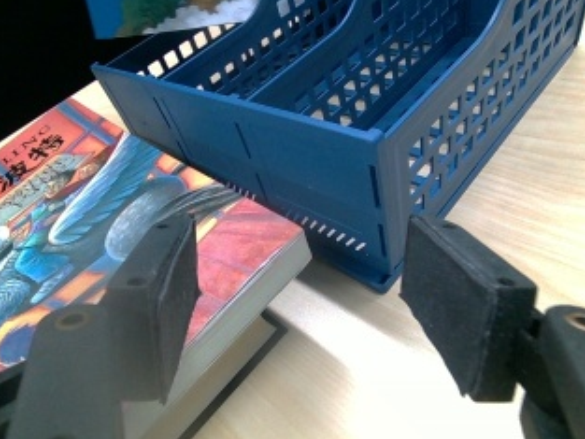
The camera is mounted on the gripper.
1. How far into the scene is the spot at pixel <275, 383>, counting from the camera, in centimeters?
19.6cm
2. How far into the scene is the spot at pixel <365, 148>, counting from the camera, in centimeters?
15.8cm
3. How far into the scene is the spot at pixel <215, 144>, counting from the camera, in centimeters?
24.3cm
4. How far into the scene is the spot at pixel <442, 389>, counting from the camera, in centimeters?
17.9cm
5. How far into the scene is the spot at pixel <333, 84>, counting from the camera, in centimeters?
25.3cm
6. How far into the scene is the spot at pixel <393, 383>, counting from the camera, in centimeters?
18.5cm
7. Please report the distance between the lens and the spot at pixel <135, 223>. (in centimeters)
19.0cm
